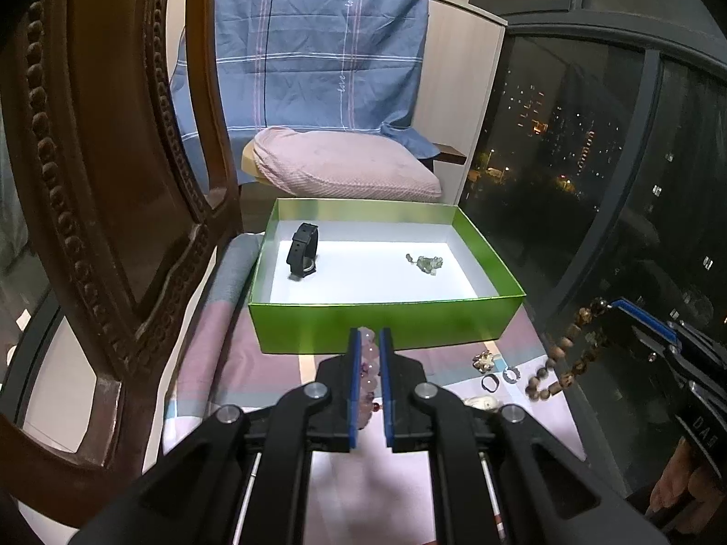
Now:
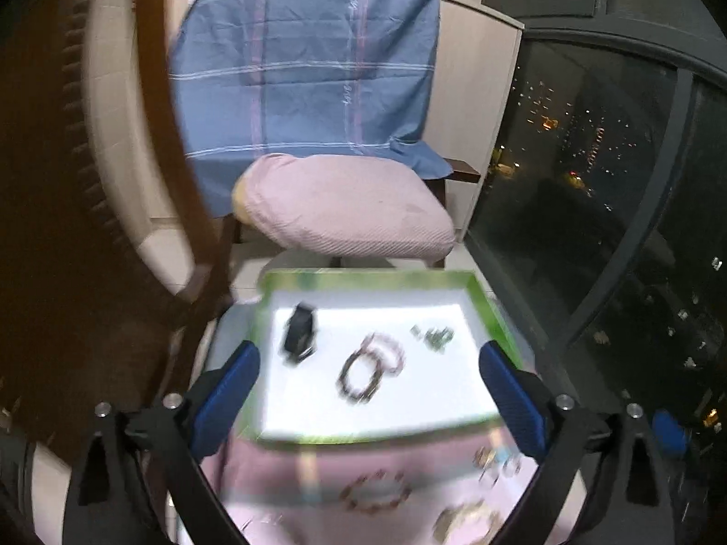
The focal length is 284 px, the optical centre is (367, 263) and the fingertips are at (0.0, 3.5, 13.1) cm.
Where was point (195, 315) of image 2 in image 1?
[213, 219]
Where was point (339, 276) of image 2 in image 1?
[338, 202]
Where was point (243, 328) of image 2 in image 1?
[252, 247]
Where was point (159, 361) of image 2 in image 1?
[181, 241]
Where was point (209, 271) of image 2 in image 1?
[225, 193]
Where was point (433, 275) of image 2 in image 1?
[423, 208]
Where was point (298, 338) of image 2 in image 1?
[302, 257]
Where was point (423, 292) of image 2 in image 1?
[415, 225]
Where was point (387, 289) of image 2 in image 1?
[382, 220]
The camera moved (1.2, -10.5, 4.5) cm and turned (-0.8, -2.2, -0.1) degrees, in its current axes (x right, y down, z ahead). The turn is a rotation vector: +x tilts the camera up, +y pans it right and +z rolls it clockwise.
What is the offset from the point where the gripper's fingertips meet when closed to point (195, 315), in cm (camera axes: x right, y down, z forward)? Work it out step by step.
In image 1: (213, 219)
Lens distortion: too large to triangulate
Depth ≈ 24.2 cm
Right of the camera ≈ -17.2 cm
Down from the camera ≈ 5.2 cm
Offset = (right, down, depth) - fingertips = (-17.2, 5.2, 24.2) - (0.0, 3.5, 13.1) = (-17.2, 1.7, 11.1) cm
If I closed now, would that point be between the fingertips? no
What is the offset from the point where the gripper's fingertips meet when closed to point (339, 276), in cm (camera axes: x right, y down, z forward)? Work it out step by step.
In image 1: (338, 202)
Lens distortion: small
With the camera's turn undone = (338, 202) rotated by (0.8, 2.2, 0.1) degrees = (349, 198)
Disparity in y = 198 - 276 = -78 px
Pixels from centre = 198 - 263 = -65 px
Depth = (focal length × move down - pixels from centre × move ahead) / disparity = (284 × (-10.5) - (-65) × 4.5) / (-78) = (-2982 - (-292.5)) / (-78) = -2689.5 / (-78) = 34.5 cm
Right of the camera = (x - centre x) × depth / focal length = (339 - 367) × 34.5 / 284 = -3.4 cm
Down from the camera = (y - centre y) × depth / focal length = (276 - 263) × 34.5 / 284 = 1.6 cm
Offset = (right, down, depth) - fingertips = (-3.4, 1.6, 34.5) - (0.0, 3.5, 13.1) = (-3.4, -1.9, 21.4) cm
If I closed now, would that point be between the fingertips? no
